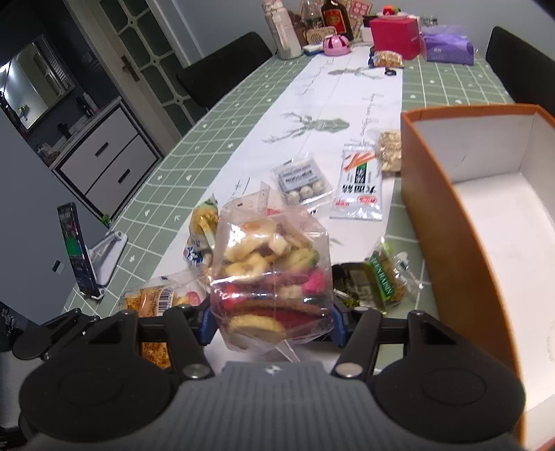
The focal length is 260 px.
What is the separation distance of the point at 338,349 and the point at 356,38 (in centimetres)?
105.0

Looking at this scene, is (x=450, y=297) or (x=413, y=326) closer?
(x=413, y=326)

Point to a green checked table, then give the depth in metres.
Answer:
(215, 138), 0.548 metres

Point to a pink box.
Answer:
[393,33]

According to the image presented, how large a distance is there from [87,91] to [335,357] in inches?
102.95

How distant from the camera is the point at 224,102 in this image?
68.0 cm

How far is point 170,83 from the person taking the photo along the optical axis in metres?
1.469

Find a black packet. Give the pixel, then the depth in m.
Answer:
(347, 281), 0.215 m

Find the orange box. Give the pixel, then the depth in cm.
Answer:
[447,222], 16.3 cm

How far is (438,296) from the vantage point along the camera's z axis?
7.97 inches

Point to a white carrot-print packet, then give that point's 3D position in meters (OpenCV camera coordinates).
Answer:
[359,187], at (0.108, -0.059, 0.315)

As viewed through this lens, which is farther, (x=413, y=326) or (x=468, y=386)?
(x=413, y=326)

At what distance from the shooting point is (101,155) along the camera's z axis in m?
1.564

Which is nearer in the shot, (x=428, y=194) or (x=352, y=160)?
(x=428, y=194)

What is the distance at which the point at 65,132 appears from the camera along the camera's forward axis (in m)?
1.543

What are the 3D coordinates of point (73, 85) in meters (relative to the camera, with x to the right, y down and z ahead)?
(-1.763, -1.314, 1.485)

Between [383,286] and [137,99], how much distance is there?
2.112m

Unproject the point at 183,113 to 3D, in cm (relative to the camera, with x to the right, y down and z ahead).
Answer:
(-67.3, -89.9, 171.1)

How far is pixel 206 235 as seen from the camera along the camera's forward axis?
0.276 metres

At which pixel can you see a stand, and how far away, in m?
[110,260], 0.413 m

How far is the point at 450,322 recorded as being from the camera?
6.80 inches

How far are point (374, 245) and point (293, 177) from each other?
0.145m

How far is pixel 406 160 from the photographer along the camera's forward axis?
0.238 meters
